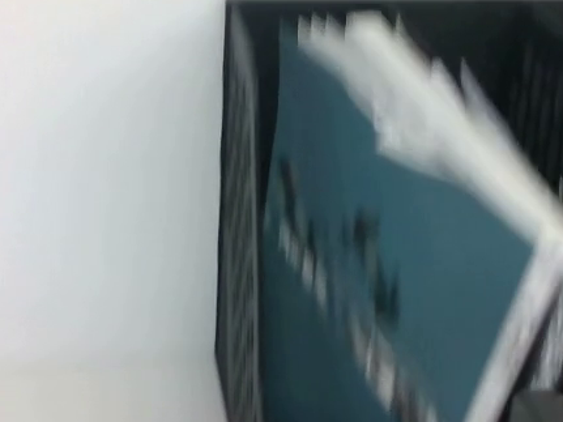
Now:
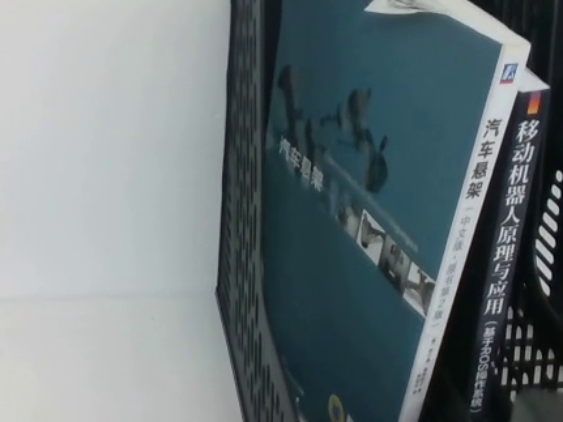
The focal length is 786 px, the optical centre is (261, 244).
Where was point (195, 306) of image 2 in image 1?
[191, 369]
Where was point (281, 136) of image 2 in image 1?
[281, 221]
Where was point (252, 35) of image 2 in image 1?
[247, 134]
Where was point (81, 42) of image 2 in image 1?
[59, 119]
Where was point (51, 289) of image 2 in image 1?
[37, 357]
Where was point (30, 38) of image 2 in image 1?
[1, 118]
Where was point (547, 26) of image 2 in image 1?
out of view
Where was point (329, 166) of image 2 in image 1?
[333, 282]
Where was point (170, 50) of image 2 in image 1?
[158, 124]
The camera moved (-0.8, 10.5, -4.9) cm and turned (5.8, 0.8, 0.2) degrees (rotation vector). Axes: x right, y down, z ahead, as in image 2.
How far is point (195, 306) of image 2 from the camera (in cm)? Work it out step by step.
In image 1: (191, 369)
Lens distortion: small
Corrected for the turn = (191, 369) rotated by (-5.8, -0.8, -0.2) degrees = (179, 453)
Parallax in y = 453 - 306 = 147 px
Pixels from centre = 453 - 244 = 209 px
Depth = (focal length * move down - pixels from centre * move ahead) / parallax = (786 * 10.5 - 209 * (-4.9)) / 147 = (8253 - (-1024.1)) / 147 = 9277.1 / 147 = 63.1 cm
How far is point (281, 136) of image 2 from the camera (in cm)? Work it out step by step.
In image 1: (281, 221)
Lens distortion: small
Corrected for the turn = (281, 221) rotated by (-5.8, -0.8, -0.2) degrees = (270, 301)
Parallax in y = 301 - 136 = 165 px
Pixels from centre = 301 - 244 = 57 px
Depth = (focal length * move down - pixels from centre * move ahead) / parallax = (786 * 10.5 - 57 * (-4.9)) / 165 = (8253 - (-279.3)) / 165 = 8532.3 / 165 = 51.7 cm
